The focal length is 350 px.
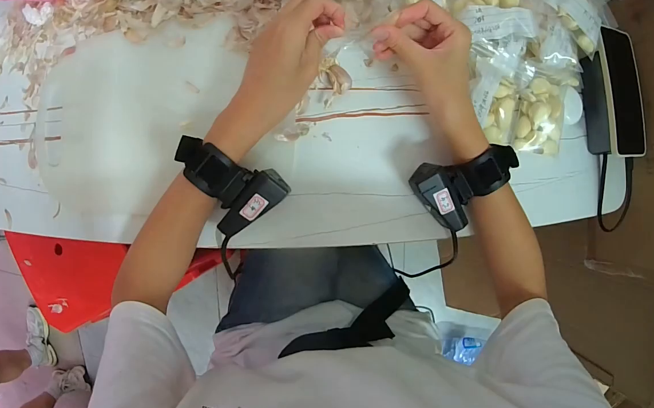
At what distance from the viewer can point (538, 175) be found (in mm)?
361

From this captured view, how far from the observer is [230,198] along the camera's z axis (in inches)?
11.76

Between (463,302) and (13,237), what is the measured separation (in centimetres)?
125.0

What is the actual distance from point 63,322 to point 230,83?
0.628 meters

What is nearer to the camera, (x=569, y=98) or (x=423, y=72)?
(x=423, y=72)

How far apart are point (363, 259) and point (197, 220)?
315 mm

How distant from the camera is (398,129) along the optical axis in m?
0.350

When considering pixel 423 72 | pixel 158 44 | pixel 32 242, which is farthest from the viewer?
pixel 32 242

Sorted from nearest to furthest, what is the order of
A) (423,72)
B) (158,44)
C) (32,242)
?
(423,72)
(158,44)
(32,242)

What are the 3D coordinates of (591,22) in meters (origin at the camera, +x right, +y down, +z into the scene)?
(0.310, -0.189, 0.275)

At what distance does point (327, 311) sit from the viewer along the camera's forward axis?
1.546ft

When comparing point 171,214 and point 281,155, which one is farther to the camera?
point 281,155

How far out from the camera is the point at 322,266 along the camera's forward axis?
482mm

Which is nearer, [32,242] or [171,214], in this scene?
[171,214]

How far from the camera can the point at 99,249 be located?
547mm

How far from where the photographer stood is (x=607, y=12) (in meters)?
0.298

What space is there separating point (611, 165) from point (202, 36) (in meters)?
0.535

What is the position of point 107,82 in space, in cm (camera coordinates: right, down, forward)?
(-24.4, -12.8, 31.7)

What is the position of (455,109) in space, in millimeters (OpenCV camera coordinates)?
(109, -77, 274)

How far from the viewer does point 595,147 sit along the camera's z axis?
0.349 m

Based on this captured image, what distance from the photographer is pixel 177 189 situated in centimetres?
28.3

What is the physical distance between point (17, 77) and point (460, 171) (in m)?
0.550

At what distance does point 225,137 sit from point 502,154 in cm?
24.2
